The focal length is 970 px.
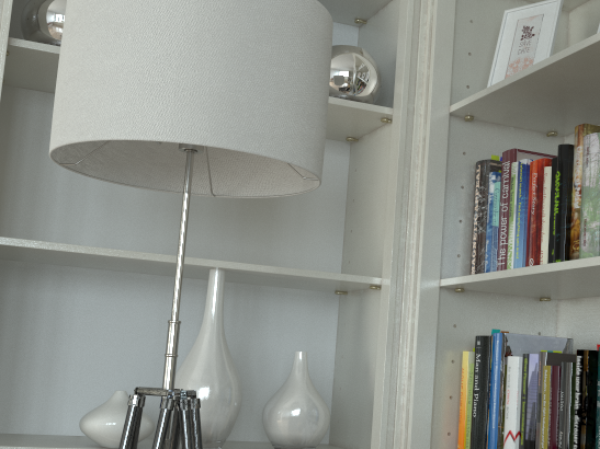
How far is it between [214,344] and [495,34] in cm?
100

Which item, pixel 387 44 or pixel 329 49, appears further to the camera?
pixel 387 44

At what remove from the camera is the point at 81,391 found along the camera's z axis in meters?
2.34

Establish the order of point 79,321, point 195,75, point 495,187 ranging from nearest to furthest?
point 195,75
point 495,187
point 79,321

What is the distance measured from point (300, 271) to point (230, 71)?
2.79 feet

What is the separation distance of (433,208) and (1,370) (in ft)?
3.44

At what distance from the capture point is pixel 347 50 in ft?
7.55

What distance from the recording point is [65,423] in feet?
7.60

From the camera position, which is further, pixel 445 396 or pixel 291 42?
pixel 445 396

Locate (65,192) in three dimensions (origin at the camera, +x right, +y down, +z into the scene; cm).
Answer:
(-55, -8, 238)

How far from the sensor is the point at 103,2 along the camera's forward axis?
4.76ft

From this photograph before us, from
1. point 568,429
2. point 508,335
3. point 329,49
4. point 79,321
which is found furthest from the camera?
point 79,321

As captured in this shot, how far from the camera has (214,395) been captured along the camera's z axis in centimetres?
207

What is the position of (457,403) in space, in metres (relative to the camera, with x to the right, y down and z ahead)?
(0.36, 0.41, 2.19)

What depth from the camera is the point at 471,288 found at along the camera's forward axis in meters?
2.18

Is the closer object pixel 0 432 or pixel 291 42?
pixel 291 42

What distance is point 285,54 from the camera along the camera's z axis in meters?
1.46

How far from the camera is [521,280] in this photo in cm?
195

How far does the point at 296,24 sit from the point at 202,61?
0.56ft

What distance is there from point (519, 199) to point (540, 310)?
37cm

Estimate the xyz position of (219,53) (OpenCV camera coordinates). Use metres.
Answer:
(-0.11, -0.24, 1.41)

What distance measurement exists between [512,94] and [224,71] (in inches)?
34.3

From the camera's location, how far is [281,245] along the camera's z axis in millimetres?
2532
